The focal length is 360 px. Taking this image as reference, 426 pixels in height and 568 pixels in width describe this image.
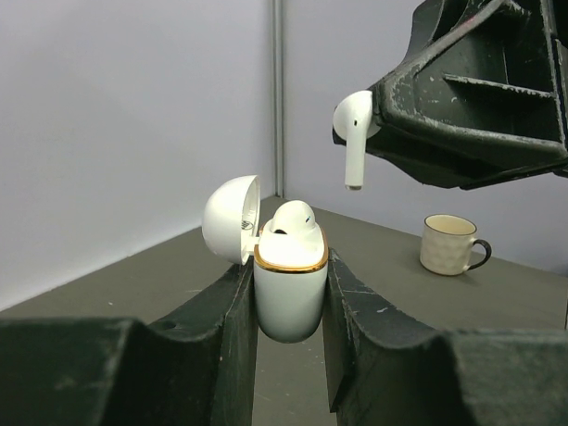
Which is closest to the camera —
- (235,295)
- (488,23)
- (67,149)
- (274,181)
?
(235,295)

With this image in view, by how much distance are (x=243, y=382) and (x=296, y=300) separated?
0.084 ft

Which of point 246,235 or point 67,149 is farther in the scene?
point 67,149

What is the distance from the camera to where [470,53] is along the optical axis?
5.38 inches

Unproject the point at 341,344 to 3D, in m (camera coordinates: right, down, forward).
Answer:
(0.013, 0.029, 0.079)

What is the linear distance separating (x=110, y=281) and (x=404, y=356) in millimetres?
693

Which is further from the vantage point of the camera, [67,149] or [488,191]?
[488,191]

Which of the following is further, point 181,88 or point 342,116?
point 181,88

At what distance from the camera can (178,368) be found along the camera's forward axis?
0.05 m

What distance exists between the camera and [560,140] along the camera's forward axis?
5.13 inches

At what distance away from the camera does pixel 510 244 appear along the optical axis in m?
0.76

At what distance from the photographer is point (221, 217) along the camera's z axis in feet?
0.34

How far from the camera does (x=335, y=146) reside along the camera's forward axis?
3.105ft

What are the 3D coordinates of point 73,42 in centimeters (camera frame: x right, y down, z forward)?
(-34.6, -28.1, 59.1)

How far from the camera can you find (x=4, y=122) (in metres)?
0.55

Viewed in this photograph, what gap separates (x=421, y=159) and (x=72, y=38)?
25.92 inches

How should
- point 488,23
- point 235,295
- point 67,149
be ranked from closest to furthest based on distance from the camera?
point 235,295
point 488,23
point 67,149

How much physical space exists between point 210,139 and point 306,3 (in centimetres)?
40.7

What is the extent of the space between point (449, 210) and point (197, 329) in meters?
0.84

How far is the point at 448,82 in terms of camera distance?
0.411 feet

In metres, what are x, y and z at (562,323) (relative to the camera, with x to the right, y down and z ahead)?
(0.417, 0.165, 0.530)

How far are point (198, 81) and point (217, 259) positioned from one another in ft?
1.30

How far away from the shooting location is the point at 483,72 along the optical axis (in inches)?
5.48
